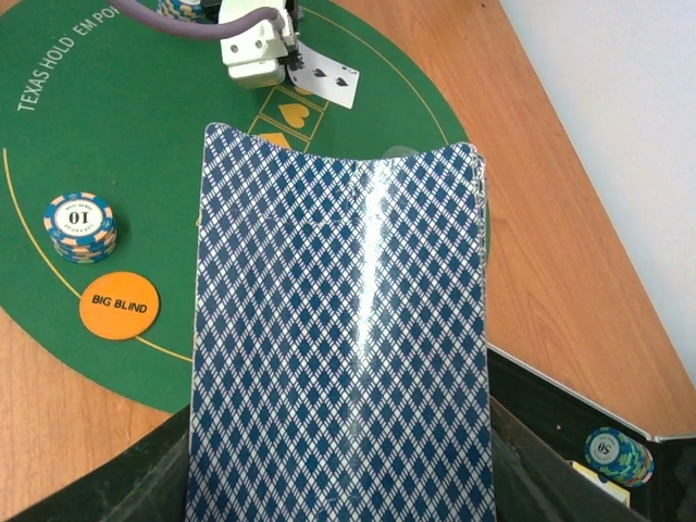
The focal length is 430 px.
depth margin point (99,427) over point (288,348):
19.0 centimeters
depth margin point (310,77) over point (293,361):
37.7 centimeters
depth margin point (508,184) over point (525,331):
8.2 centimeters
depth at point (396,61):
51.9 centimeters
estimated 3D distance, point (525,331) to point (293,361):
40.6 centimeters
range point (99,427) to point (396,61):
48.2 centimeters
